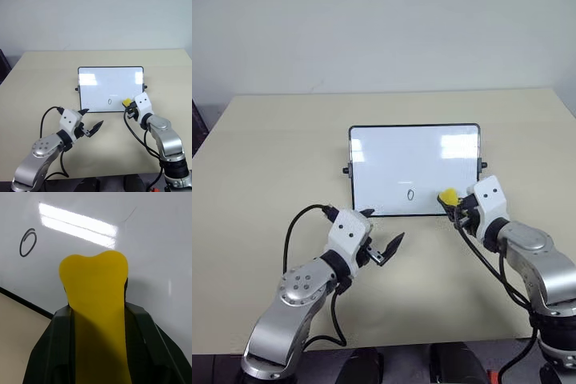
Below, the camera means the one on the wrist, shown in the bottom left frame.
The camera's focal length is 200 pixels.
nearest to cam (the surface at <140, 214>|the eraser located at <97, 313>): eraser located at <97, 313>
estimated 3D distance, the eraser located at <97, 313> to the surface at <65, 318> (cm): 1.9
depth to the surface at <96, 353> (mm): 92
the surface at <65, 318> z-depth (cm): 8.0
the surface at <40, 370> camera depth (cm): 5.9
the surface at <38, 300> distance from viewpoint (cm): 16.7
